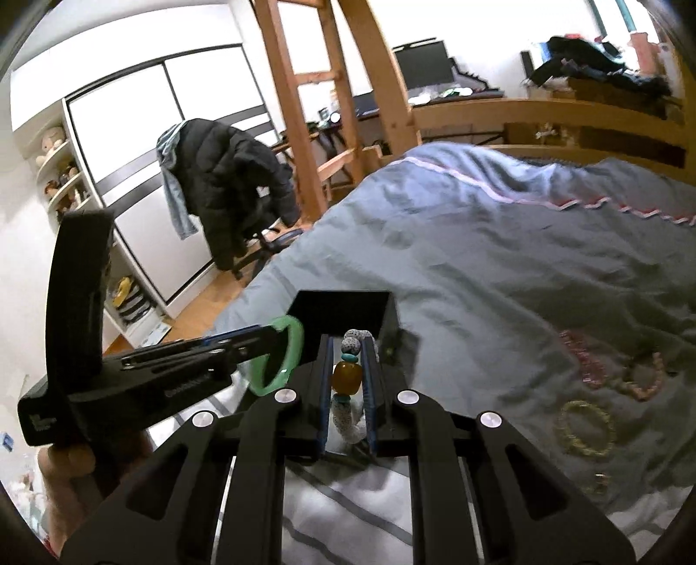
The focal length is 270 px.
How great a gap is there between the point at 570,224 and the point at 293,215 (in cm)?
136.9

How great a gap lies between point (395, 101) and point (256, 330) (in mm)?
778

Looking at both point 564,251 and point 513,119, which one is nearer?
point 564,251

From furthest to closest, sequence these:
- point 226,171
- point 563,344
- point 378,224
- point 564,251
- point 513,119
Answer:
point 226,171, point 513,119, point 378,224, point 564,251, point 563,344

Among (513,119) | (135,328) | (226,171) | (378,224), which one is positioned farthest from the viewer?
(135,328)

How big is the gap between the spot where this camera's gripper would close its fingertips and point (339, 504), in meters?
0.158

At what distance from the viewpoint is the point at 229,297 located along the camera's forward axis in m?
1.649

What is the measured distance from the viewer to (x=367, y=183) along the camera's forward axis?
0.494 meters

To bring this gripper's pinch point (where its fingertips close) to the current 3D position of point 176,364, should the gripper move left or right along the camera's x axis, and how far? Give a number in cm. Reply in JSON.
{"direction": "left", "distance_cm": 7.9}

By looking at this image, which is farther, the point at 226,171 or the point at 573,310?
the point at 226,171

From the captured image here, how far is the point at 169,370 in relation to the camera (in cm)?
9.0

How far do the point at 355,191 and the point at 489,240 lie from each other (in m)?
0.257

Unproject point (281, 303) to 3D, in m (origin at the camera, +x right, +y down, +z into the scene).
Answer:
(-0.094, 0.032, 0.366)

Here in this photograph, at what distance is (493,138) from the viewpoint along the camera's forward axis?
4.750 ft

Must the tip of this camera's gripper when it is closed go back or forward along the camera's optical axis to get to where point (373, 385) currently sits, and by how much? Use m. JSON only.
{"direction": "back", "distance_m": 0.044}

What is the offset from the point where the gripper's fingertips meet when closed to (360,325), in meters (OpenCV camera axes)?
(0.013, 0.018, 0.191)

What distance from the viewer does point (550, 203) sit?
15.38 inches

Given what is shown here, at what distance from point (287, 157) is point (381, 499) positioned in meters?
2.352

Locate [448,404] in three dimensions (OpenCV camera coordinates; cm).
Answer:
(9.3, 11.6, 22.0)

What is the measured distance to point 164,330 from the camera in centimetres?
156.7

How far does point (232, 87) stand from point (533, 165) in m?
2.488

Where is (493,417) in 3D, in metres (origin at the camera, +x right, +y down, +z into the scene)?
(0.043, 0.041, 0.064)

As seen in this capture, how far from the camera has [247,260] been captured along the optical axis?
167.8 centimetres

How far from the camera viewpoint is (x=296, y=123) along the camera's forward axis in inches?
21.39

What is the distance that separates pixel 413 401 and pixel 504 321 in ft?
0.781

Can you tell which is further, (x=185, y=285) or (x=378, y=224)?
(x=185, y=285)

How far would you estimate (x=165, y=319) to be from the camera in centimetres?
169.4
